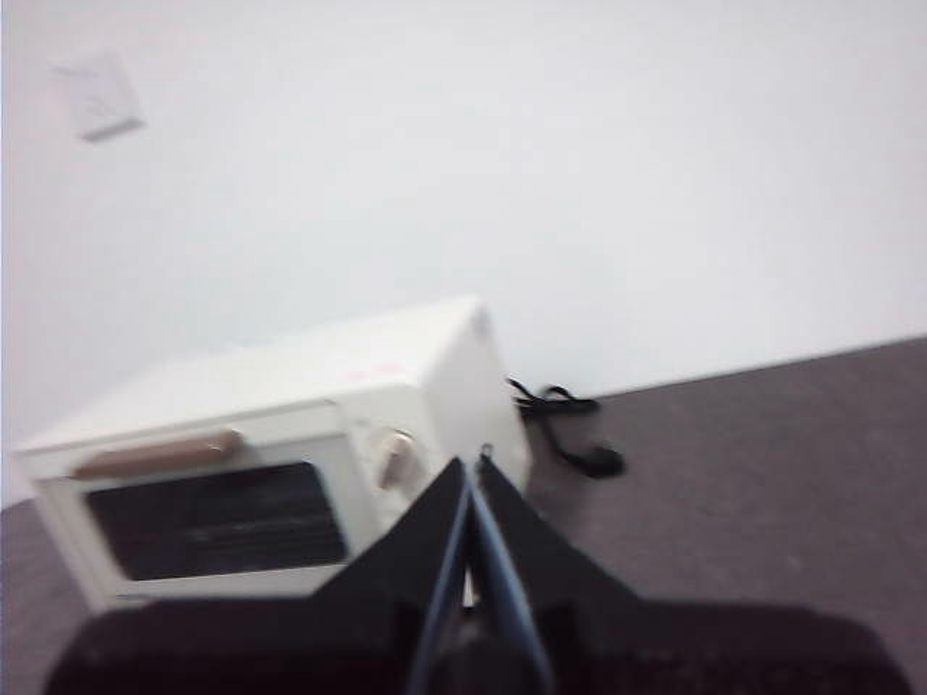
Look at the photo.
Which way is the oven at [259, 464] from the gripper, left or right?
left
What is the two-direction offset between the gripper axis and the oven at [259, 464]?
left: 0.157 m, down: 0.182 m
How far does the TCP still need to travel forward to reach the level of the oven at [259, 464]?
0.300 m
